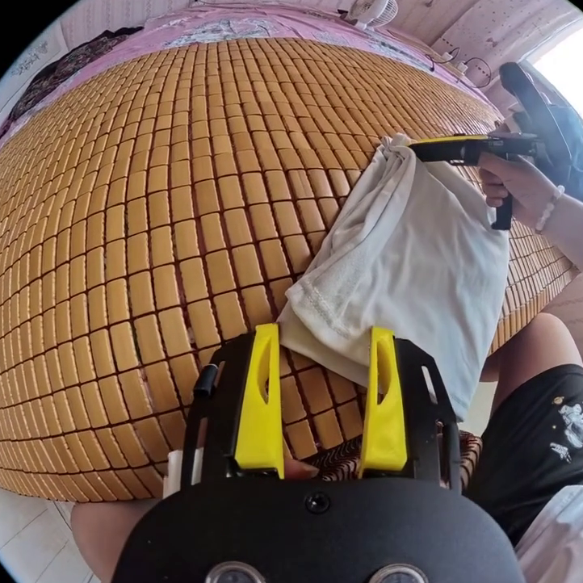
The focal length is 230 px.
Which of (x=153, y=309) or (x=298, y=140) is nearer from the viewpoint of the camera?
(x=153, y=309)

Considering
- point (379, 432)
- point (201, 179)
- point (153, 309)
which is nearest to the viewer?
point (379, 432)

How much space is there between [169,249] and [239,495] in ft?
0.610

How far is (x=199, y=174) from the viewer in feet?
0.674

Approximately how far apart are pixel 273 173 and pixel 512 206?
28.2cm

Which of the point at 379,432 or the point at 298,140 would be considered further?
the point at 298,140

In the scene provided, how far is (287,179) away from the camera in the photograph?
8.69 inches

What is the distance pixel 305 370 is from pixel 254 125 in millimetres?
280

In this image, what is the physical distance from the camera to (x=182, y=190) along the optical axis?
198 mm

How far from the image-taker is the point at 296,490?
0.042m

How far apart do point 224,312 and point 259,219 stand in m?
0.088

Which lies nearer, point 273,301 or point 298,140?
point 273,301

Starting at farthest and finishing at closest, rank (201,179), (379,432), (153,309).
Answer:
(201,179)
(153,309)
(379,432)

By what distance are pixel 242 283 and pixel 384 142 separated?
0.912ft

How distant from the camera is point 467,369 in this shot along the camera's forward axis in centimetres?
17.7

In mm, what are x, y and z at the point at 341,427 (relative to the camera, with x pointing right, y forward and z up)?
(40, 162, -112)

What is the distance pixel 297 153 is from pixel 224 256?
147 mm

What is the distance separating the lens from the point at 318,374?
17.2 cm

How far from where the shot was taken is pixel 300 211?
21.1 cm

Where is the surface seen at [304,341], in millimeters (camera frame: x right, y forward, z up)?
(10, 172, -39)

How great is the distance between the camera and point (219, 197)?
7.96 inches

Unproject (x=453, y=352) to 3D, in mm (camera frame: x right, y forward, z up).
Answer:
(159, 181, -56)

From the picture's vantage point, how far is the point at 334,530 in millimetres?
32
